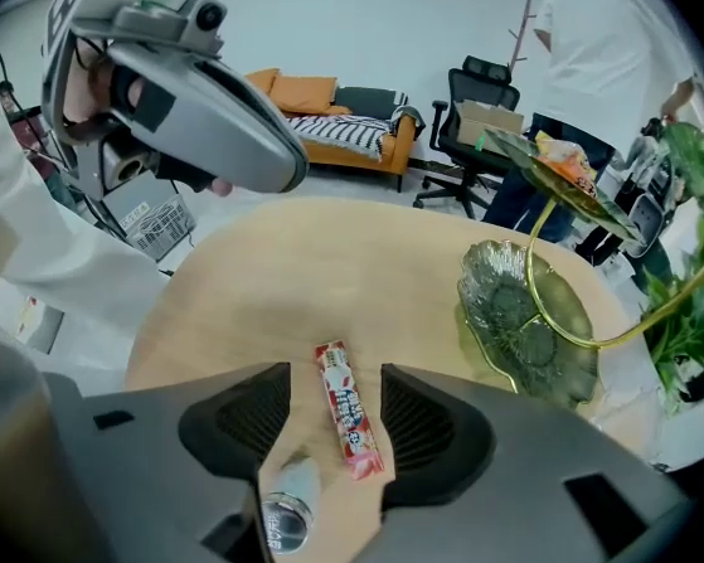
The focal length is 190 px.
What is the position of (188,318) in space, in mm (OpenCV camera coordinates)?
(-196, 47, 180)

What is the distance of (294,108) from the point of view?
1.12m

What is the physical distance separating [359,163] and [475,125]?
74.2 centimetres

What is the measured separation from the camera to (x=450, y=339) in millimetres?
196

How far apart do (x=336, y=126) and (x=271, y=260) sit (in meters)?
1.30

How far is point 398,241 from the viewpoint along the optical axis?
11.17 inches

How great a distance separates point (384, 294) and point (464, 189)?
126.0 centimetres

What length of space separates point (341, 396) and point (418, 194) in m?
1.25

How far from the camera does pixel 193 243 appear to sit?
864mm

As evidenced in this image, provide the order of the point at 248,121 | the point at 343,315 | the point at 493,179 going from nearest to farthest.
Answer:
1. the point at 248,121
2. the point at 343,315
3. the point at 493,179

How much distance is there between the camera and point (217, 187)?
0.10 metres

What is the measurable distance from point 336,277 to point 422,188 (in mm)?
1476

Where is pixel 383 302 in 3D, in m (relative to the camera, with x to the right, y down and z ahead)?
(0.036, 0.025, 0.218)

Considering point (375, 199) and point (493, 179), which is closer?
point (375, 199)

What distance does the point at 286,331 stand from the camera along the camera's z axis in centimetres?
18.7

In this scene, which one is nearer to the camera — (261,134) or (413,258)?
(261,134)

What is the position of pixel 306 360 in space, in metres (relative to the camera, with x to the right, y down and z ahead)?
(-0.043, 0.077, 0.173)

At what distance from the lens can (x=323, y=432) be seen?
0.14 meters

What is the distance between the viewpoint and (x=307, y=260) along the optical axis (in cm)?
24.7

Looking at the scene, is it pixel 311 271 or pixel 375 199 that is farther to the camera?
pixel 375 199

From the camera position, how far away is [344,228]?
0.957 feet

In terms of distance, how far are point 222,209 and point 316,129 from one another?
847mm

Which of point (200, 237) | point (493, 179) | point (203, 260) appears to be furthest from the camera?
point (493, 179)
